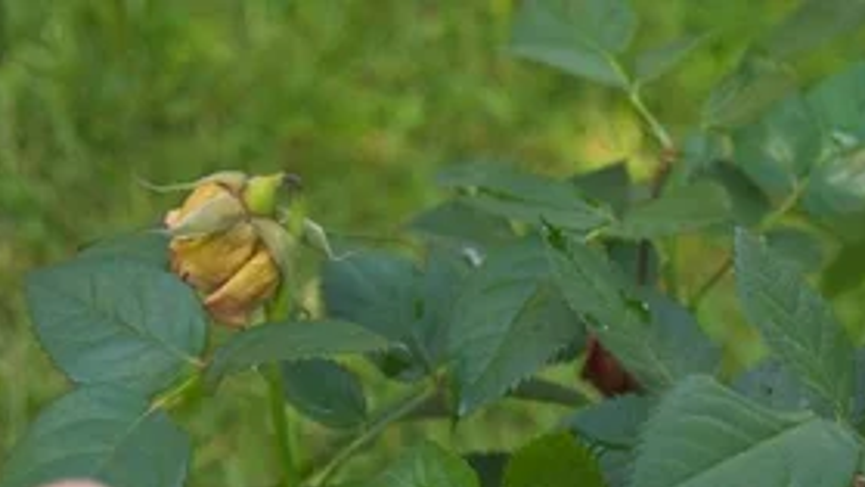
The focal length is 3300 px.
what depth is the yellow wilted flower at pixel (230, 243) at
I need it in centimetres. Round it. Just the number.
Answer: 71
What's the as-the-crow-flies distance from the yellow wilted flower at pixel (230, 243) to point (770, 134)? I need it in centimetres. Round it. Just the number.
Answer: 20
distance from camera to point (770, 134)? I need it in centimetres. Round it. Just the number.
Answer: 86
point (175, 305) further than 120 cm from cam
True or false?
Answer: False
